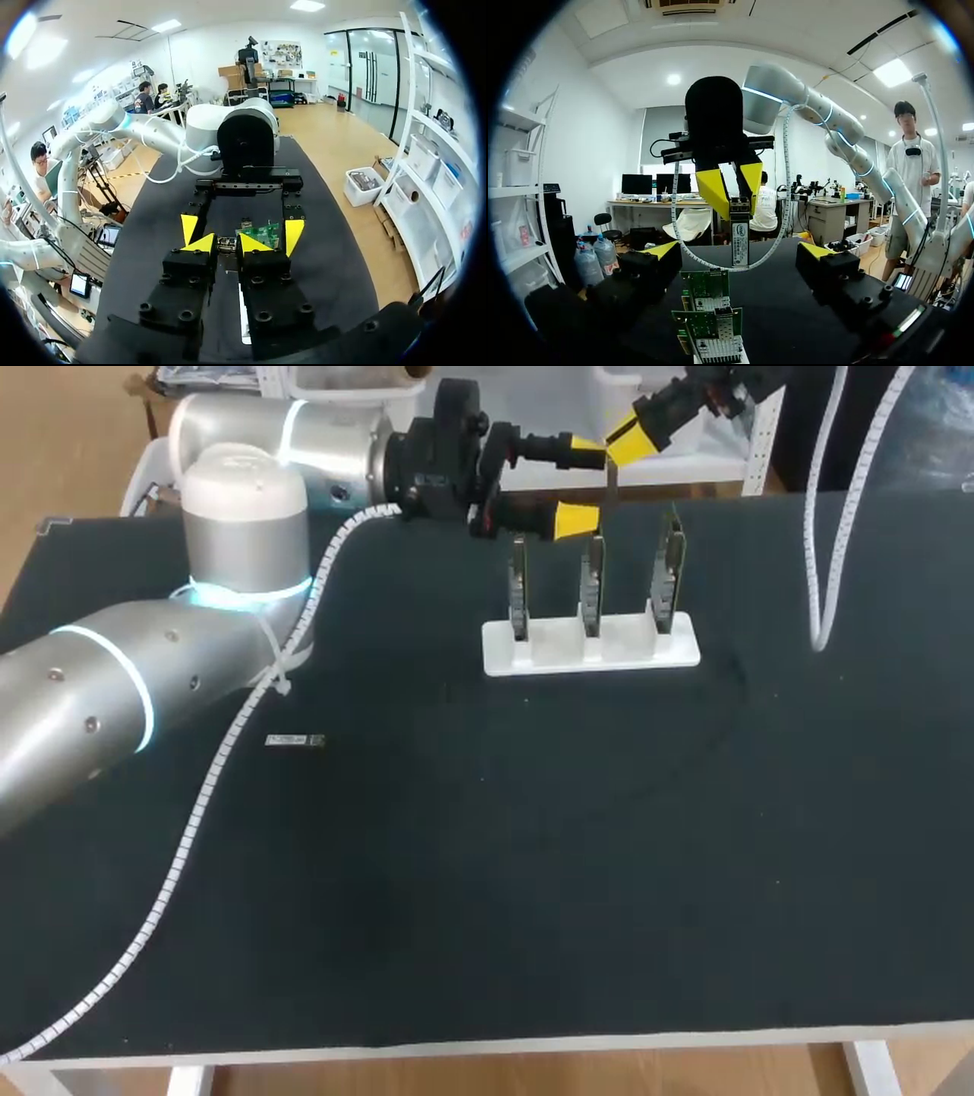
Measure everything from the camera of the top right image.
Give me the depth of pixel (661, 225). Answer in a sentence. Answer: Pixel (661, 225) has a depth from the camera of 2.69 m.
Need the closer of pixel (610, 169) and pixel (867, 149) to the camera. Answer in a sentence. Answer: Between pixel (867, 149) and pixel (610, 169), the nearer to the camera turns out to be pixel (610, 169).
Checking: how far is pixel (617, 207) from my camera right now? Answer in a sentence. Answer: Pixel (617, 207) has a depth from the camera of 2.23 m.
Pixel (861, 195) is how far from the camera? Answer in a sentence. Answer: Measured from the camera, pixel (861, 195) is 2.07 m away.
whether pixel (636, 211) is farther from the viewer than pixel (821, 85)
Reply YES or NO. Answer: YES
